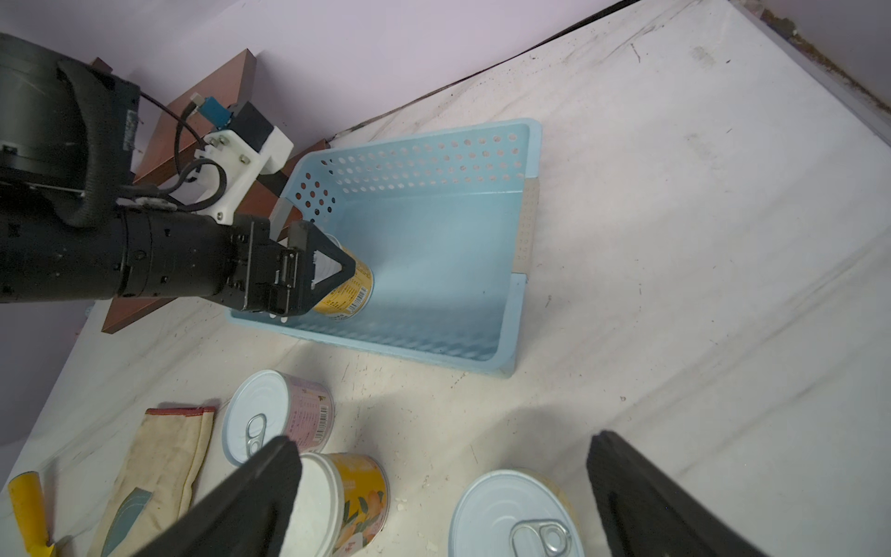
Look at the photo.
Report fingertip-to-light blue basket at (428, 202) range.

331 millimeters.

